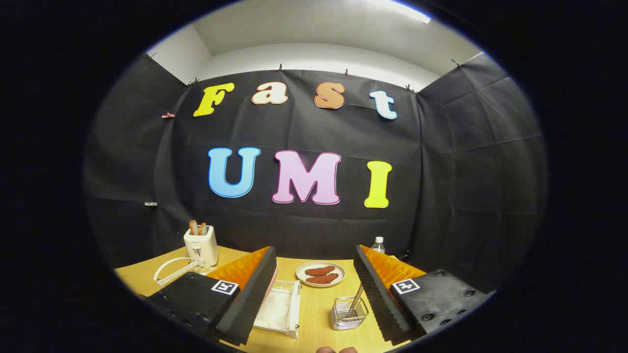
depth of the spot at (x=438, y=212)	0.751m
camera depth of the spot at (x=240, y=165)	0.765m
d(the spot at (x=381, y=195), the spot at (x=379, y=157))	0.246m
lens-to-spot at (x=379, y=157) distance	0.859m
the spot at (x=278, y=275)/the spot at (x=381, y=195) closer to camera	the spot at (x=278, y=275)
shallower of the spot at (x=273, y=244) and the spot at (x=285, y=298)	the spot at (x=285, y=298)
